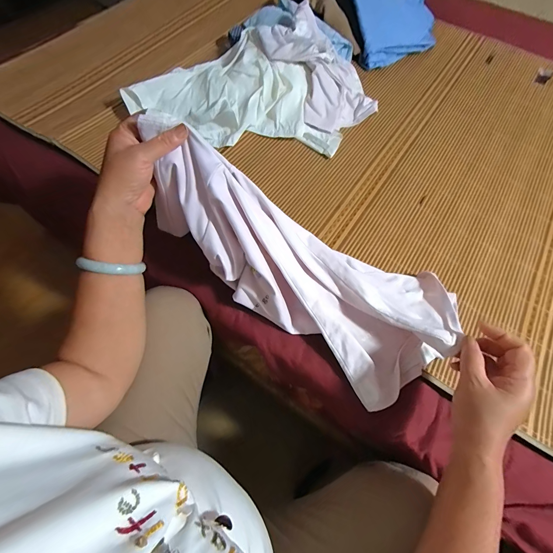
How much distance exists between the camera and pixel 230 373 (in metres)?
0.78

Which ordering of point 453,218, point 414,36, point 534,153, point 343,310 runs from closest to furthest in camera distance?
point 343,310, point 453,218, point 534,153, point 414,36

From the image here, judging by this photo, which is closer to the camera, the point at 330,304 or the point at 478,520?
the point at 478,520

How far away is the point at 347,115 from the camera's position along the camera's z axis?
2.134 ft

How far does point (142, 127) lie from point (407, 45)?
78.4 cm

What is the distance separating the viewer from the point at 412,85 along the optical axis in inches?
29.19

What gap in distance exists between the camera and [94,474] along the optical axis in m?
0.25

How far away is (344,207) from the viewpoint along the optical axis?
0.56 meters

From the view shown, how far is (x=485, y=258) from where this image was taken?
537 millimetres

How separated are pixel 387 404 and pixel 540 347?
28.0 centimetres

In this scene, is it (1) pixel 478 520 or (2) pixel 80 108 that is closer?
(1) pixel 478 520

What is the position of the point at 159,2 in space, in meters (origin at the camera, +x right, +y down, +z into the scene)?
(-0.298, -0.702, 0.757)

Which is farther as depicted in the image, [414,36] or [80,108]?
[414,36]

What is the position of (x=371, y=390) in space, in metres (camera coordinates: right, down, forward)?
(0.131, 0.157, 0.408)

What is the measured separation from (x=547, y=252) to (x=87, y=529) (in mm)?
758

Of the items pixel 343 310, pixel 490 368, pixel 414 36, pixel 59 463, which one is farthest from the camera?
pixel 414 36

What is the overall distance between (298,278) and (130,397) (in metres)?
0.29

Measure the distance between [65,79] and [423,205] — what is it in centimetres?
79.4

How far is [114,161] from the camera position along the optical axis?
0.32 meters

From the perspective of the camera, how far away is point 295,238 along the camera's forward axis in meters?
0.42

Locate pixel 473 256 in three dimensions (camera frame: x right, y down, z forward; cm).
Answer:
(36.0, -3.6, 53.9)

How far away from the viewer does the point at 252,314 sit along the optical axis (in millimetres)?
453

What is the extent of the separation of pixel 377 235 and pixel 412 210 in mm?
97
